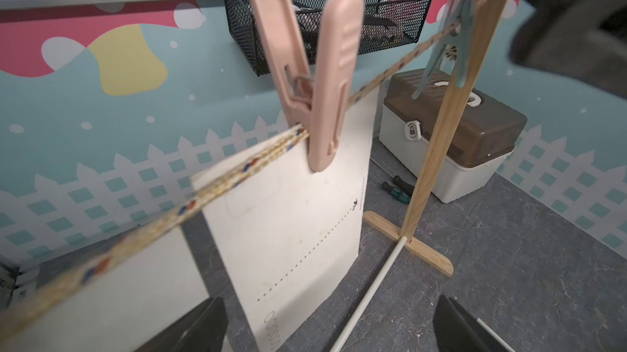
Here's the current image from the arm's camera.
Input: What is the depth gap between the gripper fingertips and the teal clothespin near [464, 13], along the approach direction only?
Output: Around 14.5 cm.
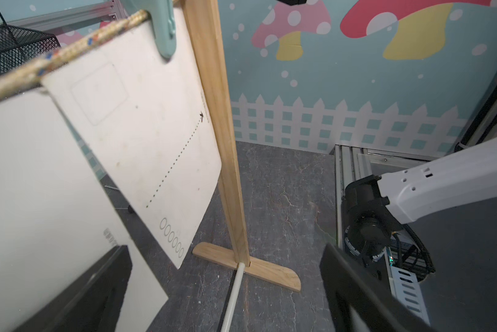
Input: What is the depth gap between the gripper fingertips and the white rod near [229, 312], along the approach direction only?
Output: Around 12.8 cm.
